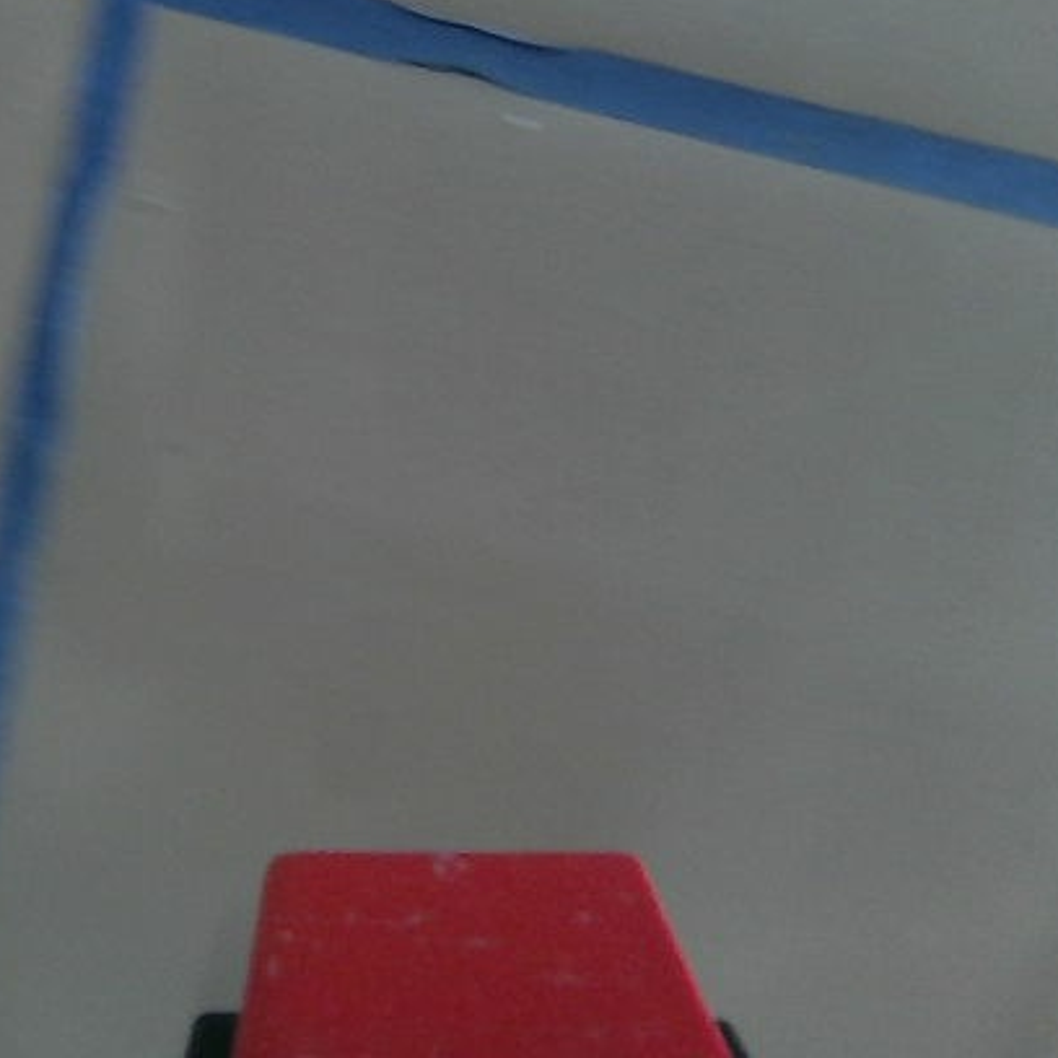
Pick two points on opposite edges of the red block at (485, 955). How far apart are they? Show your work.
True size ≈ 4.5 cm
Edge pixels: (252, 955), (680, 955)
Size in the image = 680 - 252 = 428 px
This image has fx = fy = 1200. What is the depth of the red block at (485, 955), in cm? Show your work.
Distance = focal length * true size / size in the image = 1200 * 4.5 / 428 = 12.6 cm
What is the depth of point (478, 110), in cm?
20.8
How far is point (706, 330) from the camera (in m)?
0.206
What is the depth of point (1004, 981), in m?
0.211
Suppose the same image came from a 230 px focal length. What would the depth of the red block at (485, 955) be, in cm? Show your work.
Distance = focal length * true size / size in the image = 230 * 4.5 / 428 = 2.4 cm
